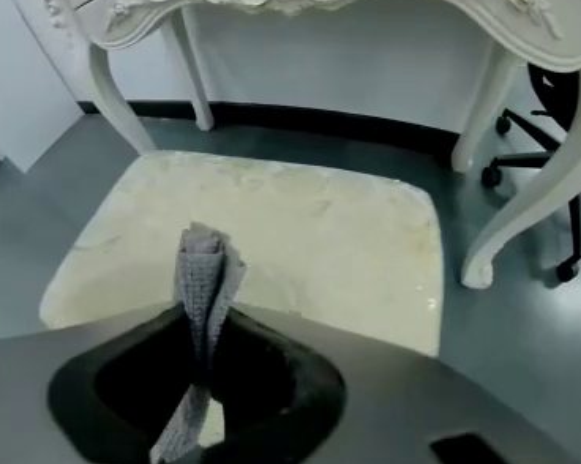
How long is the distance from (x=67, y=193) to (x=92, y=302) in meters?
1.04

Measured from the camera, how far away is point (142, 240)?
18.5cm

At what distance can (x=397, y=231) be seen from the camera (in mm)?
194

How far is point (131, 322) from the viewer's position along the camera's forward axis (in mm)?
77

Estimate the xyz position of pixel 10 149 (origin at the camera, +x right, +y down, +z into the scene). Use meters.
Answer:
(-1.476, -0.385, 0.647)

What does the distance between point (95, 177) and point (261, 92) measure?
815 mm

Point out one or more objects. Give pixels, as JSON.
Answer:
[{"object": "grey cloth", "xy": [209, 267]}]

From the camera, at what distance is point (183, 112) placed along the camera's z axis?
0.88 metres

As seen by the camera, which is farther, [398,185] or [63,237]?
[63,237]

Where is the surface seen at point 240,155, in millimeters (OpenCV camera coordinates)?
(-172, -276, 823)

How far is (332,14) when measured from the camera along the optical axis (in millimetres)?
498

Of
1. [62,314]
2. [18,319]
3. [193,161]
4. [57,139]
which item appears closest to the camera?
[62,314]

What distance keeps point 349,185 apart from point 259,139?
0.73 metres

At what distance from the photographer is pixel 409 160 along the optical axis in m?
0.80

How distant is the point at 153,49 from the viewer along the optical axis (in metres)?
0.63

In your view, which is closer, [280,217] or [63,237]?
[280,217]

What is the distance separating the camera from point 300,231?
0.19 meters

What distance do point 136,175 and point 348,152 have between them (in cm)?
73.5
